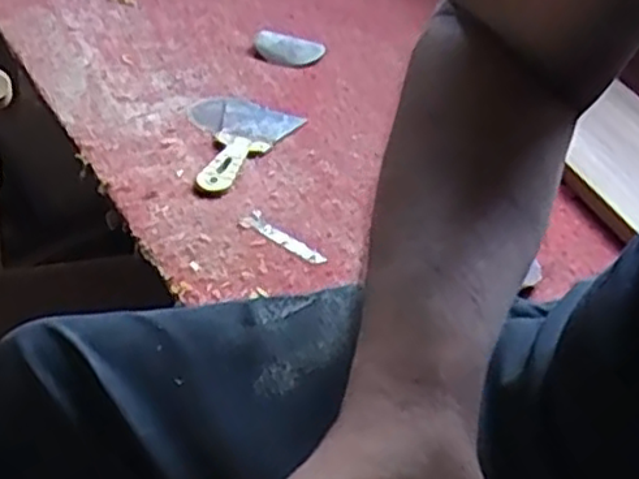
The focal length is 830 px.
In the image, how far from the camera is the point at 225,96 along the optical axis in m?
1.02

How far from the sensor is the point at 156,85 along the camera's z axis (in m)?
1.04

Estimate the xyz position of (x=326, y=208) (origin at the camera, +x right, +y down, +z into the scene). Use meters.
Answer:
(0.007, -0.031, 0.845)

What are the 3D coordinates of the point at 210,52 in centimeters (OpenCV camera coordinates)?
(-15.3, -26.1, 114.6)

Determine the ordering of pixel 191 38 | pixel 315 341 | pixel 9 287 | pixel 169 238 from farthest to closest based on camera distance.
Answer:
pixel 191 38, pixel 9 287, pixel 169 238, pixel 315 341

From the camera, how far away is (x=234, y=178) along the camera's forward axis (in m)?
0.86

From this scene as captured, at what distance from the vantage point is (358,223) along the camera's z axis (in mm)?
836

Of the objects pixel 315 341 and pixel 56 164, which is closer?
pixel 315 341

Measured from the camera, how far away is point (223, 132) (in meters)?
0.93

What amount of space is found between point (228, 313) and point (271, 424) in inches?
3.57

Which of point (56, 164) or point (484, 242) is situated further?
point (56, 164)

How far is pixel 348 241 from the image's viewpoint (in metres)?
0.80

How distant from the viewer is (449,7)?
405mm

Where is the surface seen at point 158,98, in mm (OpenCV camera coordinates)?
(-199, -174, 1009)

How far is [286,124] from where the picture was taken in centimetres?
98.0

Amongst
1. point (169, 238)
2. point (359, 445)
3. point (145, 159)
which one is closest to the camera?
point (359, 445)

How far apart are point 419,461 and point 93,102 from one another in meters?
0.81

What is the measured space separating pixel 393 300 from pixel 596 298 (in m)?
0.12

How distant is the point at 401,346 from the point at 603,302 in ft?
0.41

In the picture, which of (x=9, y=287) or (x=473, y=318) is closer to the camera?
(x=473, y=318)

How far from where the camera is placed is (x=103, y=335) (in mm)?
518

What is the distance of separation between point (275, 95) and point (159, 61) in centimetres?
17.4

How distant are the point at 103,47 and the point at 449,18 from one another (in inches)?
31.92
